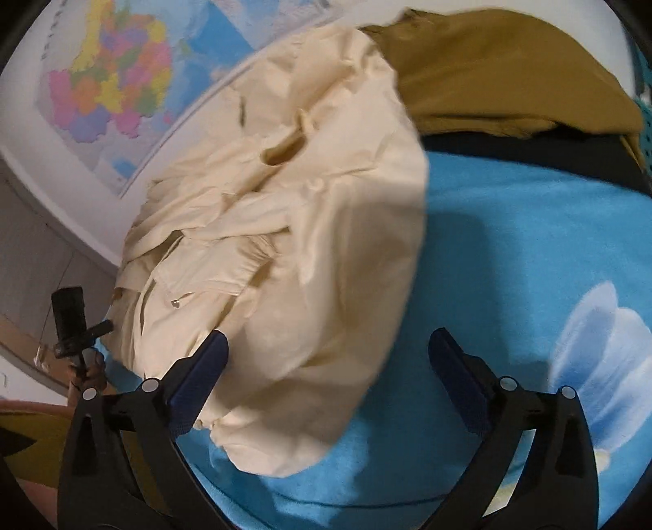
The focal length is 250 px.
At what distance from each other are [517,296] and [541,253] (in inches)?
1.00

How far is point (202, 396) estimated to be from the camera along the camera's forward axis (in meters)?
0.078

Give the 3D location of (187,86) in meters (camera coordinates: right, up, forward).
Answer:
(-0.283, 0.363, 0.366)

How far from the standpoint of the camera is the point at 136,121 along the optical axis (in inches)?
17.22

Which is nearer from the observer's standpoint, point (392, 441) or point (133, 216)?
point (392, 441)

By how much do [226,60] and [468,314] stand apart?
0.508 metres

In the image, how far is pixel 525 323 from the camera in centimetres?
7.8

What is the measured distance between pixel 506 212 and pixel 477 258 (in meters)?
0.032

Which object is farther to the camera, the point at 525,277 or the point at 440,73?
the point at 440,73

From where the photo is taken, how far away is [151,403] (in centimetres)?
5.3

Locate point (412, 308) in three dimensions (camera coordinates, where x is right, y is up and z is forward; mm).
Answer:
(40, -21, 111)

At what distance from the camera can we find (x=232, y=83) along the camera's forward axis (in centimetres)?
36.8

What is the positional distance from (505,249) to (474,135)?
0.077 meters

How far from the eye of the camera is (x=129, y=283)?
28.5 cm

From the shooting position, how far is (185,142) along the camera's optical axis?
0.502 meters

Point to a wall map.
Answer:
(110, 90)

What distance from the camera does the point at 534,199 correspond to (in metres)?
0.098

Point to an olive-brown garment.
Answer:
(501,69)

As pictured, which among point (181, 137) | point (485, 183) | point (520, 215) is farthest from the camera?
point (181, 137)
